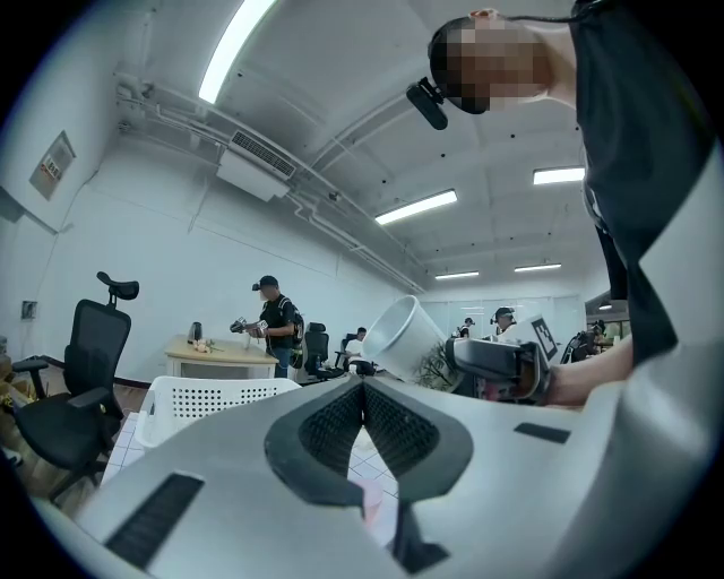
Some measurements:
Question: Is the spot at (510,243) nearer to the point the photo was taken from than the spot at (485,260)? Return a boolean.
Answer: true

Question: Judge whether the spot at (376,140) lies more than 10 ft away from the camera. Return a boolean.
Answer: false

Question: Say the depth of the spot at (229,222). [feet] Reply in plain English.
Answer: The camera sees the spot at (229,222) at a depth of 6.5 ft.

Question: Depth estimate for the spot at (421,208), please. [feet] Reply in plain English.
Answer: Relative to the camera, the spot at (421,208) sits at a depth of 6.9 ft.

